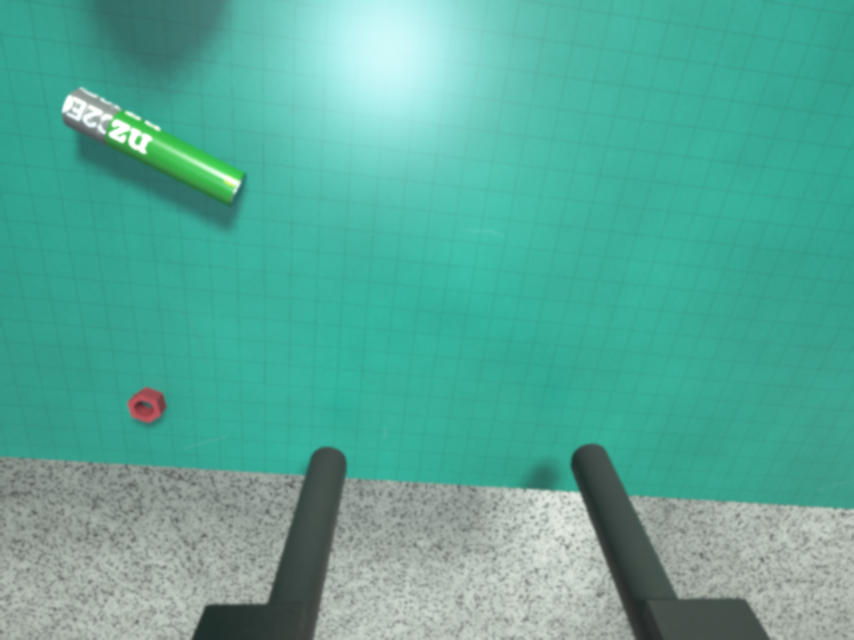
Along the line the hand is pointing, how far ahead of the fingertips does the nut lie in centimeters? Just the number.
0.9
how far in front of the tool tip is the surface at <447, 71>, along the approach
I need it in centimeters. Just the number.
1.8
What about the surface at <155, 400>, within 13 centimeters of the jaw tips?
Yes
